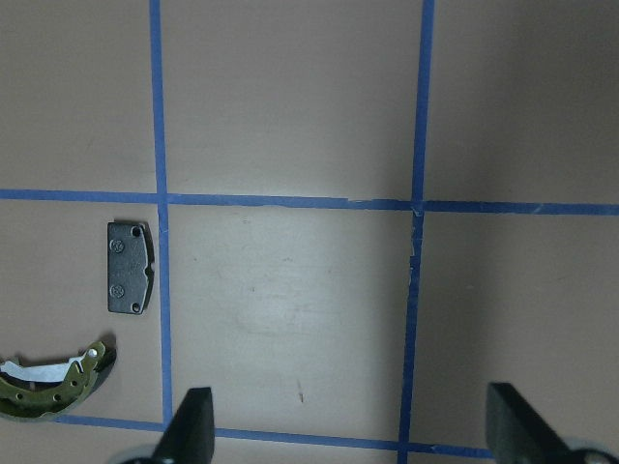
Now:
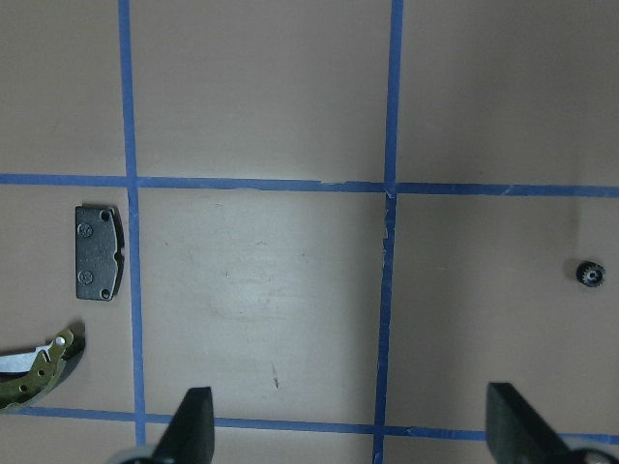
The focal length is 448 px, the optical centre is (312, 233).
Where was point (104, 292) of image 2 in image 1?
[135, 306]
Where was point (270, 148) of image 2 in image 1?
[297, 166]
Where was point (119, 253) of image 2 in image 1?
[149, 268]
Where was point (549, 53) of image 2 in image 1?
[582, 70]
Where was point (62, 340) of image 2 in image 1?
[94, 352]
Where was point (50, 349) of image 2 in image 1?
[83, 360]
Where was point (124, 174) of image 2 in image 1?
[154, 191]
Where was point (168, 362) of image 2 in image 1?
[196, 374]
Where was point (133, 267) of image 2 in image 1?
[163, 281]
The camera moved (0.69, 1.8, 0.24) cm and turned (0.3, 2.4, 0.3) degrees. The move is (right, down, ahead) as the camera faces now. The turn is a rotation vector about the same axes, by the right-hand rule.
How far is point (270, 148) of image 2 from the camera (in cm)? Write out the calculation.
In image 1: (297, 166)
Lens distortion: small
Without the rotation = (297, 166) rotated by (-0.3, -2.4, -0.3) degrees = (278, 168)
Disparity in y = 168 − 148 = 20 px
Pixels from centre = 168 − 233 = -65 px
Depth = (focal length × move down − pixels from centre × move ahead) ÷ disparity = (448 × 1.8 − (-65) × 0.24) ÷ 20 = (806.4 − (-15.6)) ÷ 20 = 822 ÷ 20 = 41.1 cm
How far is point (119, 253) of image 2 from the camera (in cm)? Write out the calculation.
In image 1: (149, 268)
Lens distortion: small
Without the rotation = (149, 268) rotated by (-0.3, -2.4, -0.3) degrees = (128, 272)
Disparity in y = 272 − 253 = 19 px
Pixels from centre = 272 − 233 = 39 px
Depth = (focal length × move down − pixels from centre × move ahead) ÷ disparity = (448 × 1.8 − 39 × 0.24) ÷ 19 = (806.4 − 9.36) ÷ 19 = 797.04 ÷ 19 = 41.9 cm
